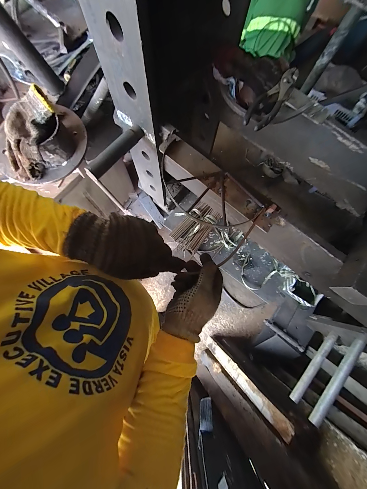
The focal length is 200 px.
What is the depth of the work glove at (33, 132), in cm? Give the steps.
Edges: (37, 85), (18, 177)
Real span across the view ≈ 22.0 cm
Span in the image = √((37 − 18)² + (177 − 85)²) = 94 px
Depth = focal length × real span ÷ span in the image = 200 × 22.0 ÷ 94 = 46.8 cm
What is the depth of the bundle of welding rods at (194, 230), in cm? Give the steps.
Edges: (209, 206), (178, 250)
Real span across the view ≈ 26.1 cm
Span in the image = √((209 − 178)² + (250 − 206)²) = 54 px
Depth = focal length × real span ÷ span in the image = 200 × 26.1 ÷ 54 = 96.7 cm
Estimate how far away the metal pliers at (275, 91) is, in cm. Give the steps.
Edges: (292, 68), (247, 125)
Real span across the view ≈ 16.1 cm
Span in the image = √((292 − 247)² + (125 − 68)²) = 73 px
Depth = focal length × real span ÷ span in the image = 200 × 16.1 ÷ 73 = 44.1 cm
